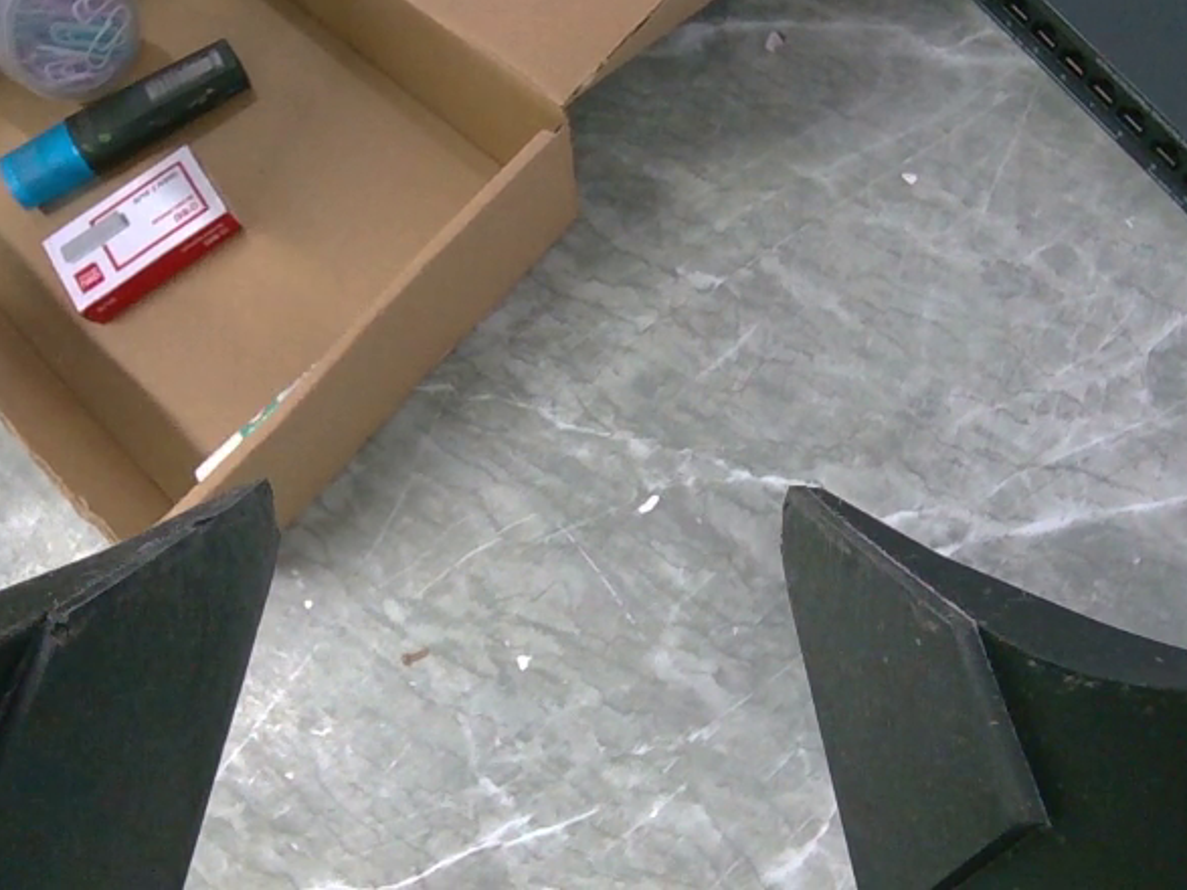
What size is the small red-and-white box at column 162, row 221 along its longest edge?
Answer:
Estimated 0.07 m.
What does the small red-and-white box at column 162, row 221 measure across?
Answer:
0.04 m, roughly.
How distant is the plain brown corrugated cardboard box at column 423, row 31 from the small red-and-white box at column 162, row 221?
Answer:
~0.12 m
